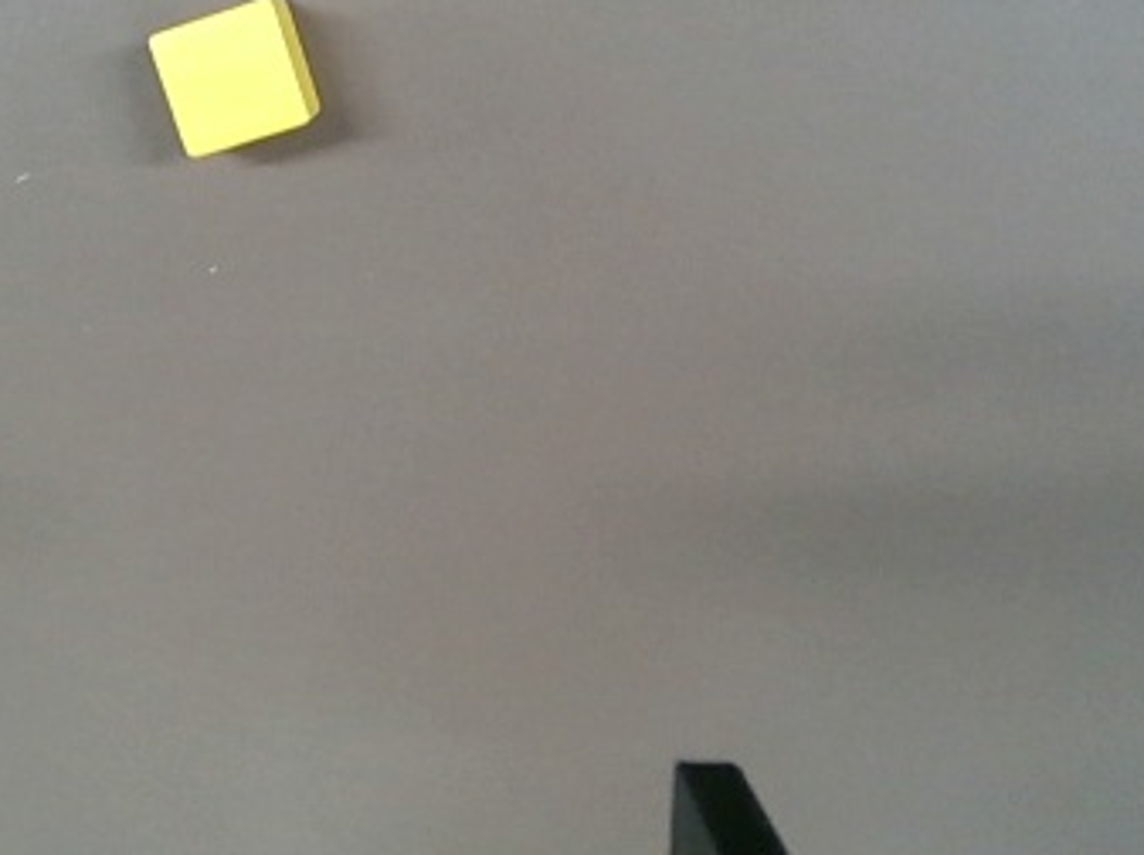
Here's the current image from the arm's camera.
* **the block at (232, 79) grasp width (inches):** 2.2
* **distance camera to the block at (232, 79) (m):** 0.498
